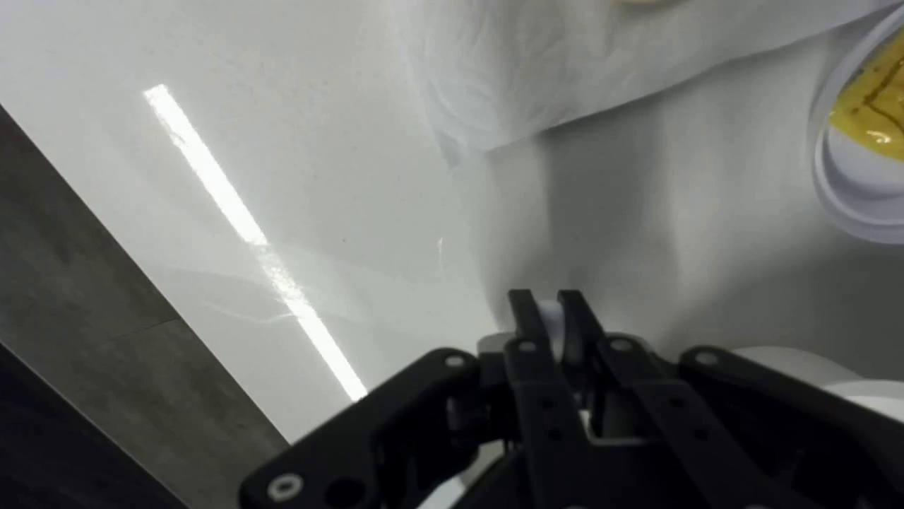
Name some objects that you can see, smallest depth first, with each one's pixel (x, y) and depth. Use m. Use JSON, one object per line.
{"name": "white paper towel", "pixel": [489, 75], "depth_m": 0.156}
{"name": "white round object", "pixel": [860, 189], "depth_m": 0.191}

